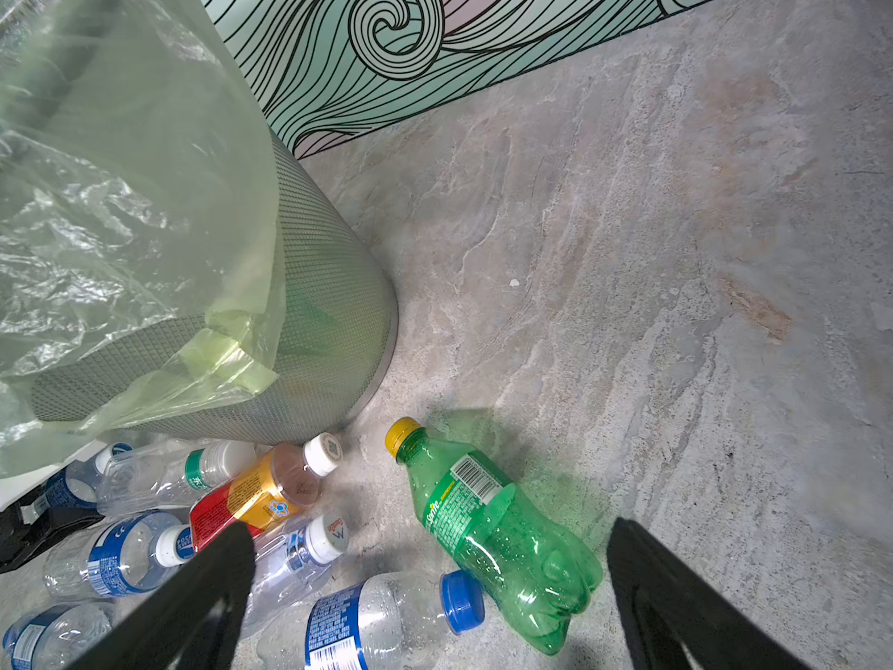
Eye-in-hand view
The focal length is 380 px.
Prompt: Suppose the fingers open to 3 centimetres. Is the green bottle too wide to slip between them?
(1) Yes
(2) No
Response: (1)

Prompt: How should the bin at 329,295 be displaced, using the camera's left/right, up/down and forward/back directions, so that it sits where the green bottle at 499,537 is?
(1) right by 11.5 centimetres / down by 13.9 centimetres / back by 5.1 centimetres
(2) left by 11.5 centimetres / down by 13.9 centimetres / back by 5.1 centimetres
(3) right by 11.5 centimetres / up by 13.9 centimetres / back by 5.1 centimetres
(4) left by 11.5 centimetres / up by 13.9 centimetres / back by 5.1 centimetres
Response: (1)

